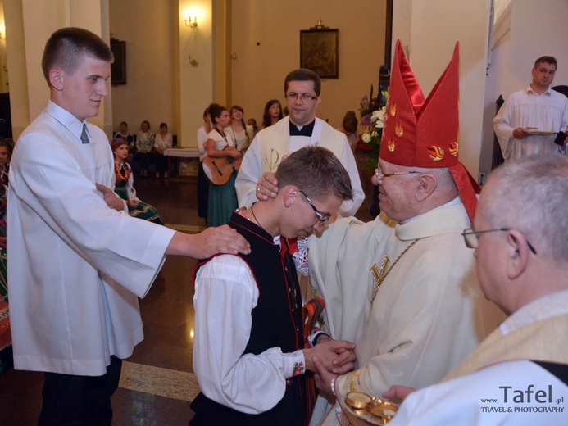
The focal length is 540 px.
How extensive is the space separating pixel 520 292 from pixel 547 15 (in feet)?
27.7

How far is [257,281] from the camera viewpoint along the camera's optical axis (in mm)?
1683

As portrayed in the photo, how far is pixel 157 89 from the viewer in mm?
13825

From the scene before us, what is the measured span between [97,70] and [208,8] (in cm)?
1058

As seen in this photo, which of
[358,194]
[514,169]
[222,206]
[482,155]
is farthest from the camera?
[482,155]

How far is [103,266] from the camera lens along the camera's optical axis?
78.1 inches

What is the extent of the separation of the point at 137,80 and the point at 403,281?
43.9 ft

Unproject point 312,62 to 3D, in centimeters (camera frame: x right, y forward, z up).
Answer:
(69, 1303, 363)

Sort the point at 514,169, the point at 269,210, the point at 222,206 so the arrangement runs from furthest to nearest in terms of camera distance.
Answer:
the point at 222,206
the point at 269,210
the point at 514,169

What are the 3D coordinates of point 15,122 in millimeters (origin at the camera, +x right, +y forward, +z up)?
(-3982, 8006, 1342)

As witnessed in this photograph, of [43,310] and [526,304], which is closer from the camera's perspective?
[526,304]

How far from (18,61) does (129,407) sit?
22.3 ft

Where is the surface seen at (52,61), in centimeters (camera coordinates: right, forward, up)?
(-91, 213, 60)

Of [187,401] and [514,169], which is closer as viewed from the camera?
[514,169]

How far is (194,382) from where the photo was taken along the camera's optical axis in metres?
3.25

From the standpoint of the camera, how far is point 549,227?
952mm

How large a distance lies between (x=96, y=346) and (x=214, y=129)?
5.39m

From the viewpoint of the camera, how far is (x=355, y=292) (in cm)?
216

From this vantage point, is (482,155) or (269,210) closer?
(269,210)

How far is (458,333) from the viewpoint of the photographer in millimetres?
1695

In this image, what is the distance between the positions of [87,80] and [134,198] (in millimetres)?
3821

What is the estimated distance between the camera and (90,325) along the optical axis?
2112mm

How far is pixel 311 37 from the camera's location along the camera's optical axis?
12.9 metres
